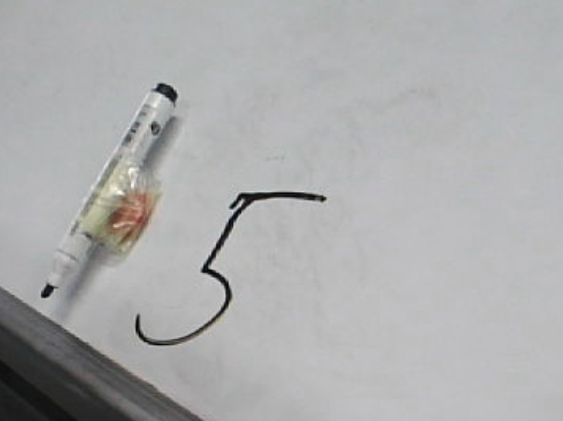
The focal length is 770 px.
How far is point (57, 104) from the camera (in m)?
0.500
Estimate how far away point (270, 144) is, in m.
0.383
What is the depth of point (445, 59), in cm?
34.2
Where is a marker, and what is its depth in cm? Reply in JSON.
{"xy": [155, 111], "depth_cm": 41.0}
